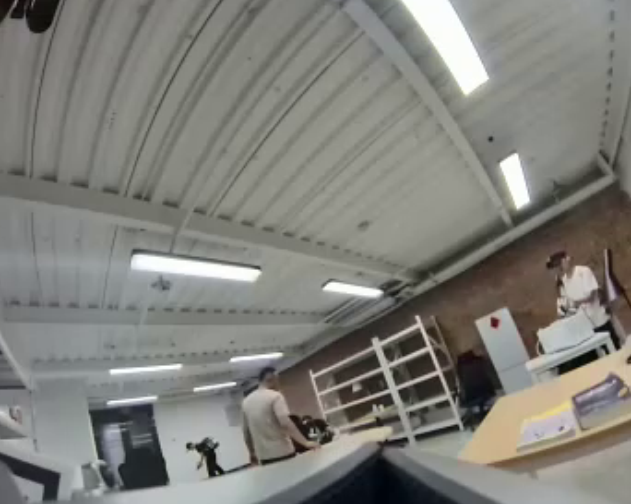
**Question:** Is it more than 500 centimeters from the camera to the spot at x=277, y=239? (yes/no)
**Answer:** no

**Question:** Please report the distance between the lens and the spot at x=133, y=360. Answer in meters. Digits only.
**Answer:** 4.489

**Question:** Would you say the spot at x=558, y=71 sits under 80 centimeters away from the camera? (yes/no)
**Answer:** no

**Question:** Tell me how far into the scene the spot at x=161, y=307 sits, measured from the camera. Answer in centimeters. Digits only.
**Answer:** 358.6

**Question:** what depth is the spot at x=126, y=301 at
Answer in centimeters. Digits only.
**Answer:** 319.2

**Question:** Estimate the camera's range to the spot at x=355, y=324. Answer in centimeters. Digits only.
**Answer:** 531.5

